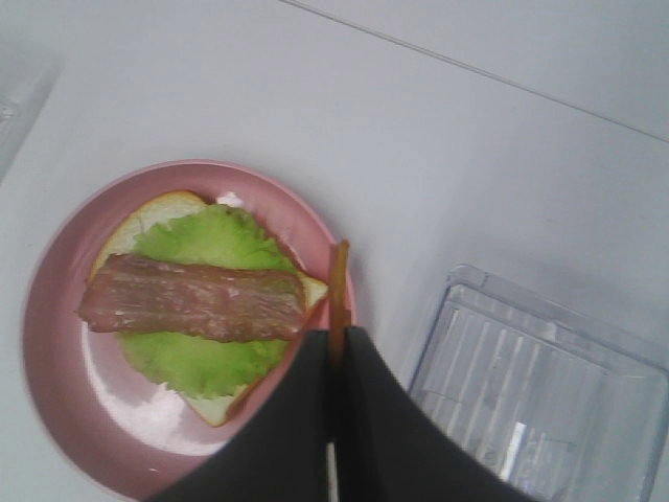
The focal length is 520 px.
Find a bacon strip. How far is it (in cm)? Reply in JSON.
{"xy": [138, 293], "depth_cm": 31.6}
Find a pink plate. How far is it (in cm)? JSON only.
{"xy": [123, 428], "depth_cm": 32.8}
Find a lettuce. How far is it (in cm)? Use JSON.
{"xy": [222, 235], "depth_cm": 33.0}
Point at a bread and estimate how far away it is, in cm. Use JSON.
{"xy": [180, 203], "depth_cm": 33.9}
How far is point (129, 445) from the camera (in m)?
0.324
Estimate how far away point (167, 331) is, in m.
0.314
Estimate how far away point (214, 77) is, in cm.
38.2
